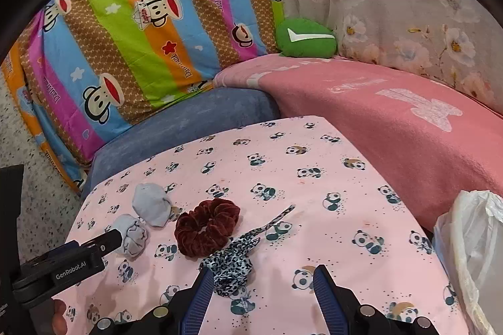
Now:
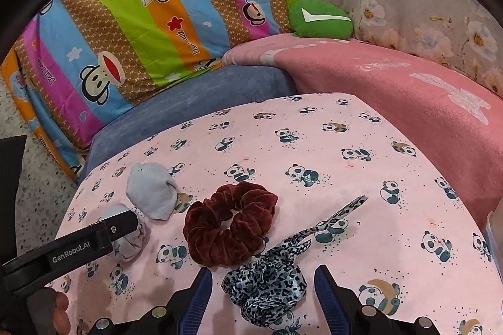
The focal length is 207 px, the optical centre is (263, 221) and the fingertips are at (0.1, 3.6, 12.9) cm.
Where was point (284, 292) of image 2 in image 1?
[236, 270]
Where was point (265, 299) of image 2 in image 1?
[225, 275]
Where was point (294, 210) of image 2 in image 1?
[253, 218]
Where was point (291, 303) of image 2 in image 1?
[241, 277]
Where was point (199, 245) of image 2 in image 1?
[184, 242]
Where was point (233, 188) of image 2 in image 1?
[210, 203]
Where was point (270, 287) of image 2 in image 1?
[228, 267]
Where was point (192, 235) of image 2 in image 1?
[180, 235]
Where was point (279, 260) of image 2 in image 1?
[236, 250]
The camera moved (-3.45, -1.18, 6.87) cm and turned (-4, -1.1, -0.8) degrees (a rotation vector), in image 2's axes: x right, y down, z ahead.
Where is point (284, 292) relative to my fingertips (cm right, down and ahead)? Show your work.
Match in image 1: (236, 270)
Lens distortion: small
Corrected for the turn = (236, 270) rotated by (4, 1.1, 0.8) degrees = (240, 255)
Parallax in x = 240 − 284 = -44 px
Pixels from centre = 240 − 263 = -23 px
Depth = (focal length × move right − pixels from centre × move ahead) ÷ parallax = (207 × (-3.45) − (-23) × 6.87) ÷ (-44) = (-714.15 − (-158.01)) ÷ (-44) = -556.14 ÷ (-44) = 12.6 cm
Right of the camera ≈ 1.4 cm
Down from the camera ≈ 4.5 cm
From the fingertips = (right, down, depth) − fingertips = (1.4, 4.5, 12.6) − (0.1, 3.6, 12.9) = (1.3, 0.9, -0.3) cm
Between the fingers? yes
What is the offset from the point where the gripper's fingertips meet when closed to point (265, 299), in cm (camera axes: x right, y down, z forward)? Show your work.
Match in image 1: (225, 275)
Lens distortion: small
Corrected for the turn = (225, 275) rotated by (4, 1.1, 0.8) degrees = (229, 259)
Parallax in y = 259 − 299 = -40 px
Pixels from centre = 259 − 221 = 38 px
Depth = (focal length × move down − pixels from centre × move ahead) ÷ parallax = (207 × (-1.18) − 38 × 6.87) ÷ (-40) = (-244.26 − 261.06) ÷ (-40) = -505.32 ÷ (-40) = 12.6 cm
Right of the camera ≈ 0.2 cm
Down from the camera ≈ 5.0 cm
From the fingertips = (right, down, depth) − fingertips = (0.2, 5.0, 12.6) − (0.1, 3.6, 12.9) = (0.1, 1.4, -0.3) cm
Between the fingers? maybe
